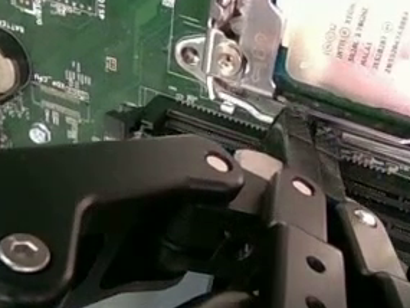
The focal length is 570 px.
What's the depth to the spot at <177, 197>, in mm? 102 millimeters.
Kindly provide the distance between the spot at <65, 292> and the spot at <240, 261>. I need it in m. 0.046 meters.
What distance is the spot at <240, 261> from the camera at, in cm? 11.1 centimeters.
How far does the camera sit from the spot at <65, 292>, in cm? 7.2 centimeters.
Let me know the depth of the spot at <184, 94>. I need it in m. 0.169 meters.
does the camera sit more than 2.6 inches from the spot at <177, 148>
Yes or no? Yes.
